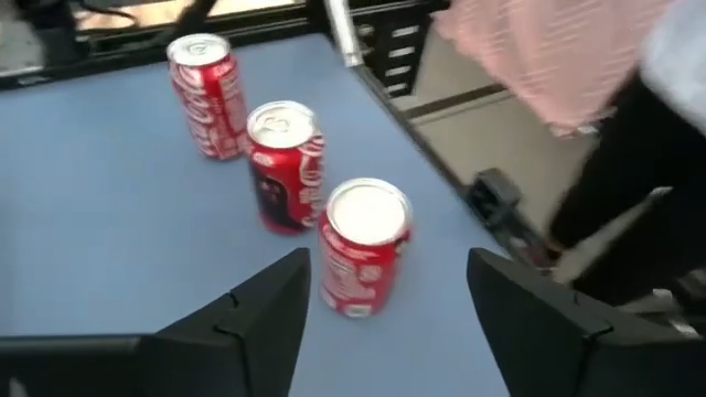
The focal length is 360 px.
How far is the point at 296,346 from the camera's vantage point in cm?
9.0

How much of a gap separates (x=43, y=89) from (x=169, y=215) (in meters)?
0.274

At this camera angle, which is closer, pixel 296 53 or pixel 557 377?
pixel 557 377

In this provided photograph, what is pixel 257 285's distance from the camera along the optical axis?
79 mm

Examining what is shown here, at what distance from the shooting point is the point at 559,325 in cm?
6.5

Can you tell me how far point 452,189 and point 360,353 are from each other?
236 millimetres

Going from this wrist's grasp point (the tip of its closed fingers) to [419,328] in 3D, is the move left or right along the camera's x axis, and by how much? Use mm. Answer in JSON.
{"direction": "right", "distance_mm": 53}

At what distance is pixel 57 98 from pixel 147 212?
22.6cm

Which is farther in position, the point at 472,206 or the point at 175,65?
the point at 472,206

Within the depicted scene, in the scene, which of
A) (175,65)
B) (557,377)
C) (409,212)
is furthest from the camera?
(175,65)

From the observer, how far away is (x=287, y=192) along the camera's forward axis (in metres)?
0.314

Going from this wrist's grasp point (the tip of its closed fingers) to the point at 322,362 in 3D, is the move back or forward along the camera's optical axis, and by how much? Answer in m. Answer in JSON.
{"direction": "forward", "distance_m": 0.215}

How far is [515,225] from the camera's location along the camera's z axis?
396 mm

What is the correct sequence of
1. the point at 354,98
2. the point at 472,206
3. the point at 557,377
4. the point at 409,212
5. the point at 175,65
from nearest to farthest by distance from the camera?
the point at 557,377 < the point at 409,212 < the point at 175,65 < the point at 472,206 < the point at 354,98

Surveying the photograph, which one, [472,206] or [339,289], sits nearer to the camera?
[339,289]

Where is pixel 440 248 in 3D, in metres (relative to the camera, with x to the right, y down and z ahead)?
(0.097, 0.053, 0.411)

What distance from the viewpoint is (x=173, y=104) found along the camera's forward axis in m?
0.484

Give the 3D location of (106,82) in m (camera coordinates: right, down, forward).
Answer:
(-0.346, -0.167, 0.490)

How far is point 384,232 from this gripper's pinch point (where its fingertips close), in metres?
0.135

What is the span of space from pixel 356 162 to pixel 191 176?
0.203 meters

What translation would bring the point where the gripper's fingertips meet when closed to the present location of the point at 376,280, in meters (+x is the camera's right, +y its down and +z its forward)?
(0.006, 0.040, 0.161)

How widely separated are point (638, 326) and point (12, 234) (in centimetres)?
48.9

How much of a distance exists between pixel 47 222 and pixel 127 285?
0.116 metres

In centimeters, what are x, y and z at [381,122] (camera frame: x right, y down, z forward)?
(3.7, -11.6, 52.4)

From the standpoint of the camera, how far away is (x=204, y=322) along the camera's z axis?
6.2 cm

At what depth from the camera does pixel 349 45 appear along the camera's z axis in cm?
56.8

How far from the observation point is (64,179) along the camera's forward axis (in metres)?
0.392
